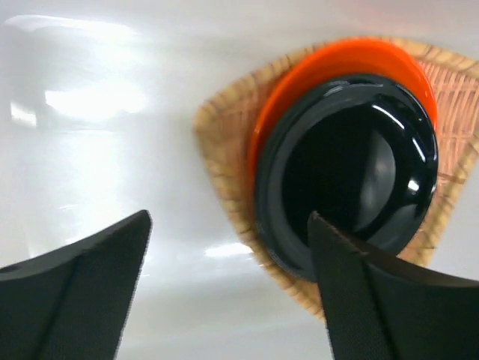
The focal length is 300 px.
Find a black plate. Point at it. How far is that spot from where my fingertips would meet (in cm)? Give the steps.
Where the fingertips would meet: at (227, 215), depth ≈ 14.9 cm
Black plate: at (349, 154), depth ≈ 21.4 cm
Forward = object depth − fingertip depth = 21.4 − 14.9 = 6.5 cm
Right of the fingertips ≈ 8.6 cm
Down from the fingertips ≈ -3.7 cm
Distance = √(forward² + right² + down²) = √(6.5² + 8.6² + (-3.7)²) = 11.4 cm
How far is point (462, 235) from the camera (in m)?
0.31
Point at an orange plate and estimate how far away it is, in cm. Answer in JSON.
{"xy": [375, 56], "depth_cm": 19.8}
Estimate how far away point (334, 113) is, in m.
0.20
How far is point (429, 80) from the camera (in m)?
0.21
